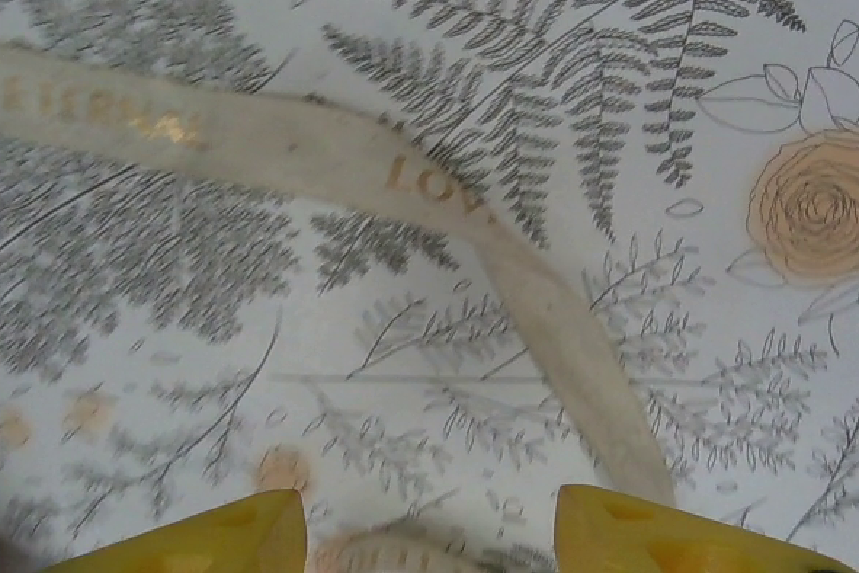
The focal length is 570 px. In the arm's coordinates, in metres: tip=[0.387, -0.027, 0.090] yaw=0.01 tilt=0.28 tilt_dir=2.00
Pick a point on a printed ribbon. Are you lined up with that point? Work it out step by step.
Printed ribbon: at (276, 143)
Going straight down, the gripper lands at: (457, 372)
Gap right in the picture ≈ -0.049 m
Gap up in the picture ≈ 0.066 m
Picture right, in the arm's axes = (cos(yaw), sin(yaw)) = (cos(0.01), sin(0.01)) = (1.000, 0.010)
Picture up, in the arm's axes = (-sin(yaw), cos(yaw)) = (-0.010, 1.000)
Move = gap right × picture right + gap up × picture up = -0.049 × (1.000, 0.010) + 0.066 × (-0.010, 1.000) = (-0.050, 0.066) m
New position = tip + move = (0.387, -0.027) + (-0.050, 0.066) = (0.337, 0.039) m
Distance to move = √((-0.050)² + 0.066²) = 0.083 m
Lined up (within 0.02 m)? 0.083 ≥ 0.02, so no
